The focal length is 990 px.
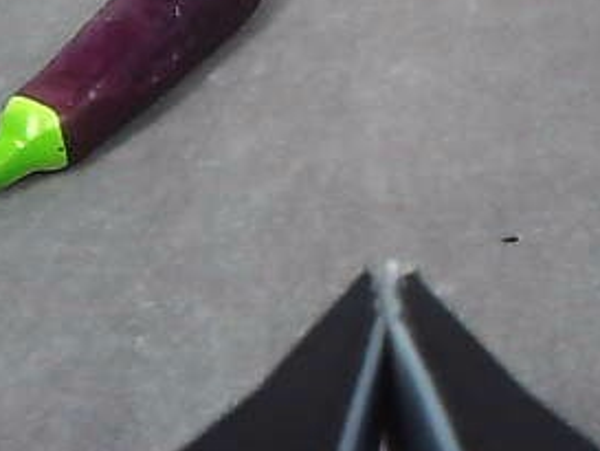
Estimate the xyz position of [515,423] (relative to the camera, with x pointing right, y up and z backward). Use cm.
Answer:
(1.9, -1.8, -9.0)

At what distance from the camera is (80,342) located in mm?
295

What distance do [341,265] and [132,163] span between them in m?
0.093

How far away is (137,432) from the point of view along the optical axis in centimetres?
26.9

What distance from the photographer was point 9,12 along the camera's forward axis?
0.453m

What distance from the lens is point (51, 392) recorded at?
0.281 m

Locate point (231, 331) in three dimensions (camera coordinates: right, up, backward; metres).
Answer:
(-0.019, -0.030, -0.292)

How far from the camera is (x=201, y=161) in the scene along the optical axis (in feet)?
1.163

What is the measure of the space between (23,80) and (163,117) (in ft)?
0.225

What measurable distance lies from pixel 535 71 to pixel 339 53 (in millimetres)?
81

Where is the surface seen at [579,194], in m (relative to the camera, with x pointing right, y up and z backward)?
(0.092, 0.010, -0.322)

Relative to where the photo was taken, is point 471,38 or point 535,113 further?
point 471,38

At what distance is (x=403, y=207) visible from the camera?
1.069 feet

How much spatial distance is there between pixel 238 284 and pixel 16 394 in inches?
2.64

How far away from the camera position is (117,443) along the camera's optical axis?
0.876ft

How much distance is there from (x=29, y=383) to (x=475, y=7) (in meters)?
0.246

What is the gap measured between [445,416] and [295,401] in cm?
1.4

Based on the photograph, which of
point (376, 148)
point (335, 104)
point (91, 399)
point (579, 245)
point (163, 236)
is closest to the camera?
point (91, 399)

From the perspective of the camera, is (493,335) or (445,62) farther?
(445,62)

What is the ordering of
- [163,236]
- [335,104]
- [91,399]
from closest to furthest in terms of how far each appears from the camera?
[91,399], [163,236], [335,104]

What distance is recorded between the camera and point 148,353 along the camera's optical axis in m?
0.289

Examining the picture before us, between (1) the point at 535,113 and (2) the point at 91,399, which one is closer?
(2) the point at 91,399

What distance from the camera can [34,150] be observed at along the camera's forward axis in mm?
343
